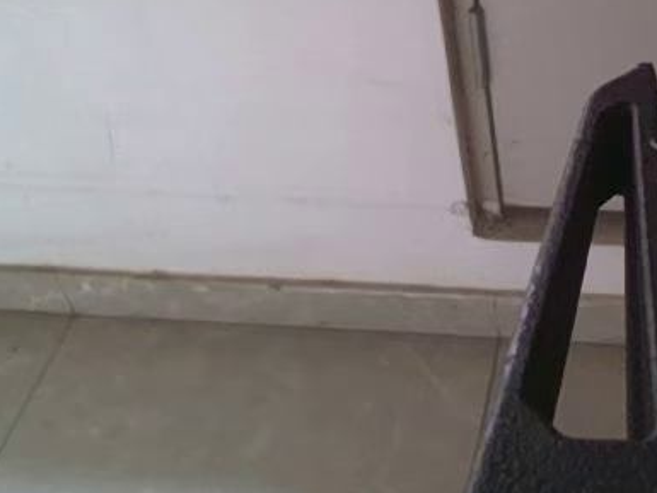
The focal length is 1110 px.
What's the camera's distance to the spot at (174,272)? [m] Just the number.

1.60

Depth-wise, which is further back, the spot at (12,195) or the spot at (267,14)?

spot at (12,195)

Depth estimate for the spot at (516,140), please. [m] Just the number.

1.31

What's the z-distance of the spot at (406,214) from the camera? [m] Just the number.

1.40

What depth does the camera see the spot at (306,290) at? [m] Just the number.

1.54

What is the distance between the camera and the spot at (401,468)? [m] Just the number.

1.41

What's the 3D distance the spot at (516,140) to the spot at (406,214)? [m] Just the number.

0.17

